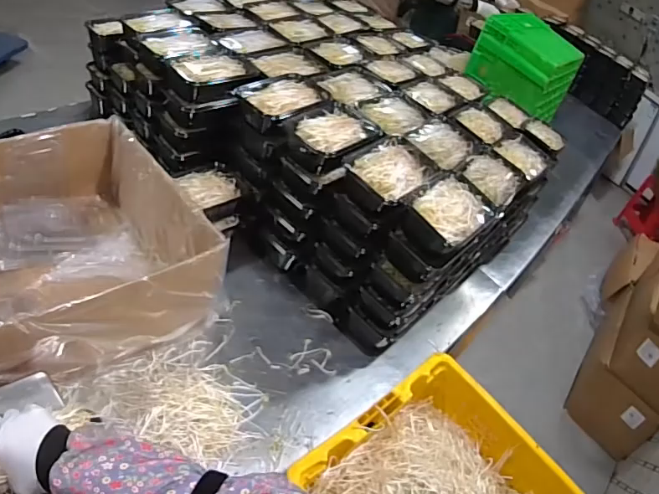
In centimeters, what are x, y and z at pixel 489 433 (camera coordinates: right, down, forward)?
(33.1, 35.9, 92.5)

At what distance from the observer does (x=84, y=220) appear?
0.968 meters

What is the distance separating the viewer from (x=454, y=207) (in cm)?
85.1

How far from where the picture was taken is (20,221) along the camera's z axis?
871mm

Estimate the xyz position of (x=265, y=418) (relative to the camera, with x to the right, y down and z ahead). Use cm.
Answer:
(-8.9, 28.2, 81.3)

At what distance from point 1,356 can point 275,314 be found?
21.01 inches

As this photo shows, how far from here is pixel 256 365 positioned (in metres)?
0.887

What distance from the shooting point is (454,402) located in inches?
37.55

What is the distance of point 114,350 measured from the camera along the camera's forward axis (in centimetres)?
74.7

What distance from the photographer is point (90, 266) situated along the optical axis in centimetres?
89.1

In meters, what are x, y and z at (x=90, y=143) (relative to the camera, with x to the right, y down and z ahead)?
(-0.466, -0.201, 0.921)

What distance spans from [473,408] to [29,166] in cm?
97.2

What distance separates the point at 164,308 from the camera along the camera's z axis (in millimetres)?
775

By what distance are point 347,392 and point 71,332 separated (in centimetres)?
49.3

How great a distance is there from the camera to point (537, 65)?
1.793m
